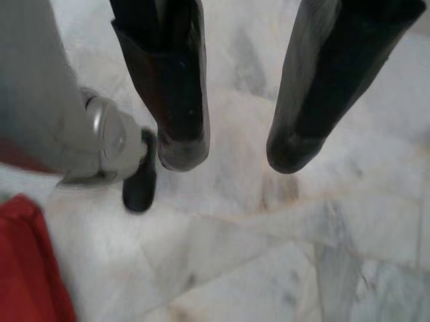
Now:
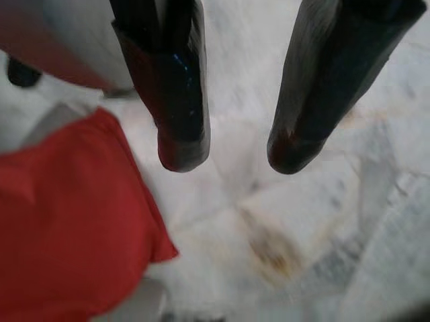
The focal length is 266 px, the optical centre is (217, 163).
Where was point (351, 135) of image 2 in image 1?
[298, 218]
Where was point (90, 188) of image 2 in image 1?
out of view
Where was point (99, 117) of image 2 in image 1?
[14, 205]
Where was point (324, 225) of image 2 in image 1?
out of view
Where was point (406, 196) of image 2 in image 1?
[375, 288]
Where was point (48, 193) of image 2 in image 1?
out of view
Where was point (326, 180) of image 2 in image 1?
[275, 272]
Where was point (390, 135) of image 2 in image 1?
[344, 216]
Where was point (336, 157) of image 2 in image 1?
[284, 243]
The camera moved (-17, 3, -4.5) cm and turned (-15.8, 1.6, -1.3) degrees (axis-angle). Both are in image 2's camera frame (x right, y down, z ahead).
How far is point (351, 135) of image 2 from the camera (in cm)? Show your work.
In image 1: (298, 218)
Lens distortion: small
Without the rotation = (298, 218) rotated by (15.8, -1.6, 1.3) degrees = (288, 145)
Parallax in x = 288 − 351 = -63 px
Pixels from centre = 288 − 217 = 71 px
Depth = (focal length × move right − pixels from centre × move ahead) / parallax = (266 × (-17) − 71 × (-4.5)) / (-63) = (-4522 − (-319.5)) / (-63) = -4202.5 / (-63) = 66.7 cm
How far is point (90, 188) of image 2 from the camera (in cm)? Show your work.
In image 1: out of view, so can't triangulate
Depth ≈ 45.0 cm
